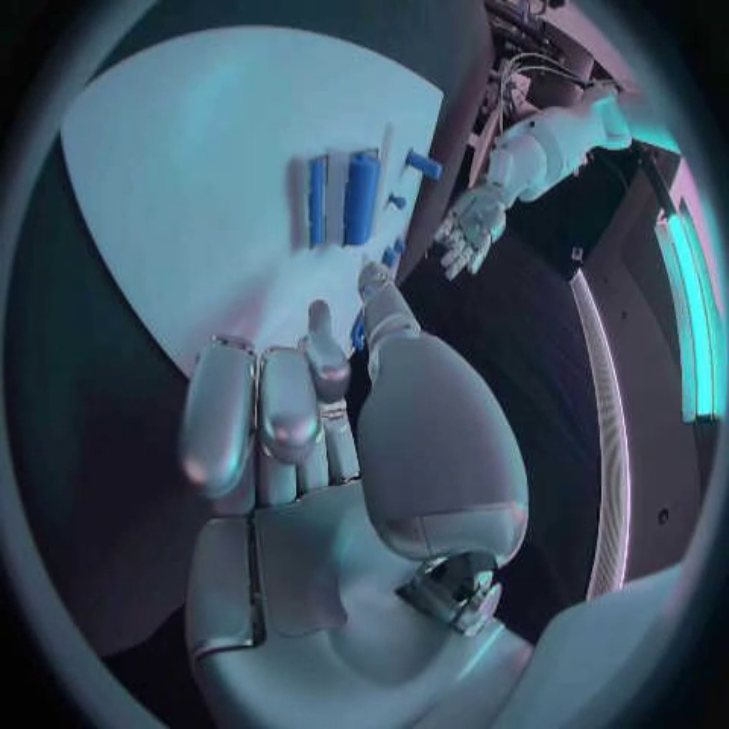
what depth is the cylinder at
Answer:
Roughly 14.0 centimeters.
Before I go further, how long is the cylinder?
Answer:
Roughly 6.4 centimeters.
